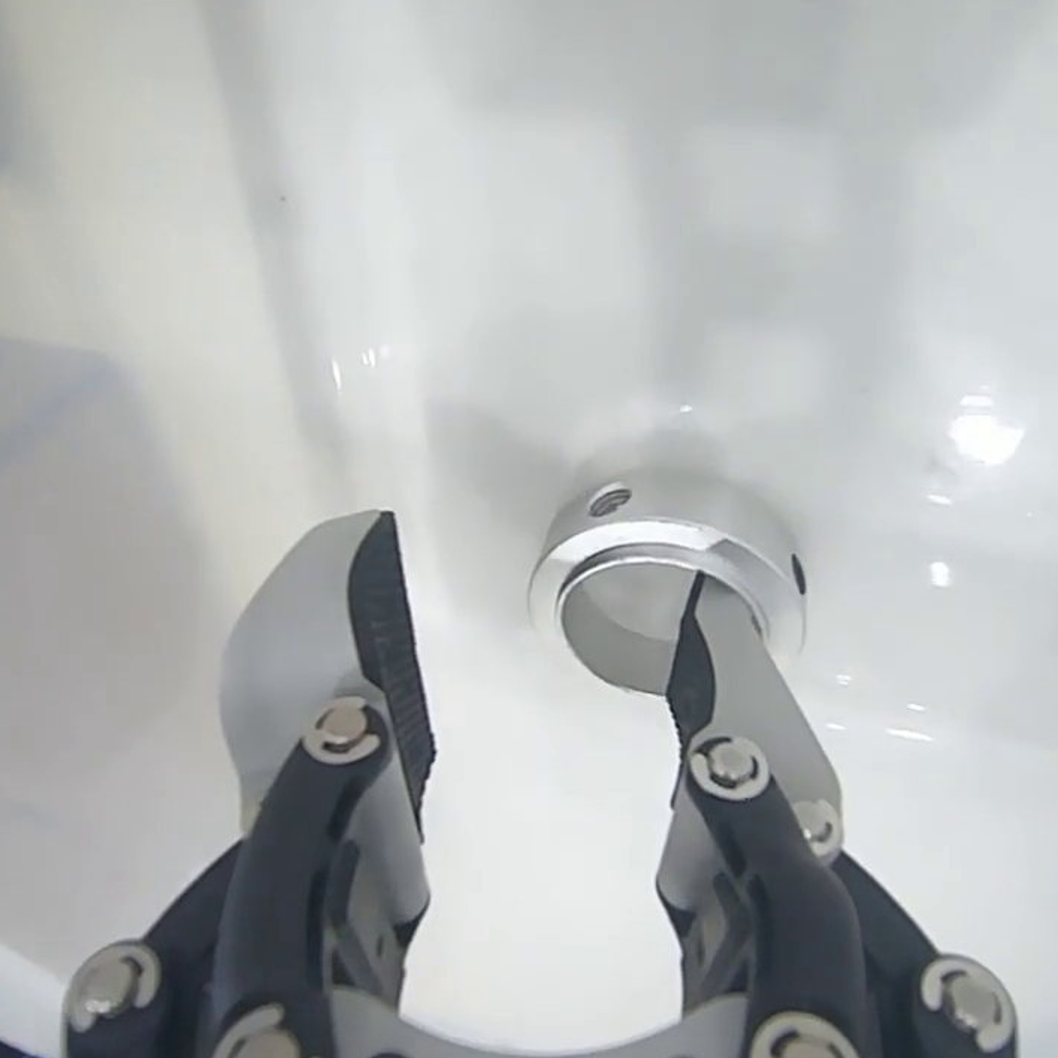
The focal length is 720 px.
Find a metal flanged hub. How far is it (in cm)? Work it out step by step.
Location: (623, 552)
Edges: (531, 613), (792, 543)
Span in the image = sqrt((792 - 531)**2 + (613 - 543)**2) = 270 px
Real span ~ 4.7 cm
Distance = focal length * real span / span in the image = 720 * 4.7 / 270 = 12.5 cm
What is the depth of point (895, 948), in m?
0.07
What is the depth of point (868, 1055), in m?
0.06
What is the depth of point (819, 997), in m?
0.06
